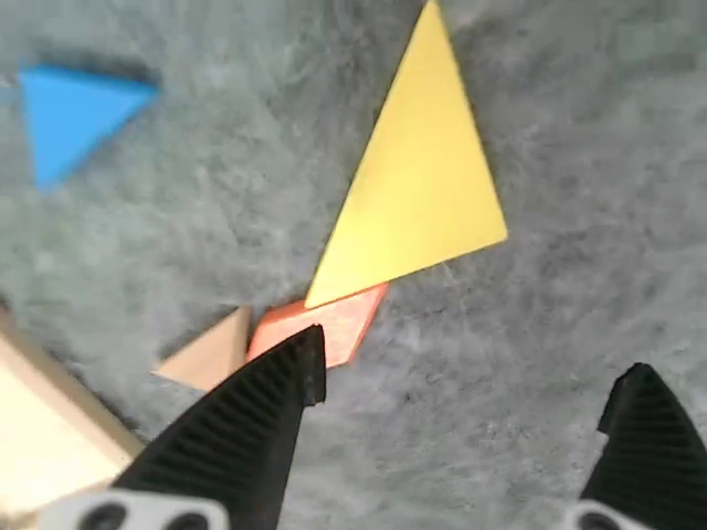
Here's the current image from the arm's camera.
> Given the surface at (234, 489) and the surface at (114, 85), return the one farther from the camera.
surface at (114, 85)
> Given the surface at (51, 199) and the surface at (547, 103), return the one farther from the camera.
surface at (51, 199)
> From the surface at (114, 85), how far is the surface at (312, 258) (mm)?
77
> I need to know: is the surface at (334, 156) over 60mm from the camera? (Y/N)
Y.
> what depth is the surface at (312, 258) at
(in mm)
169
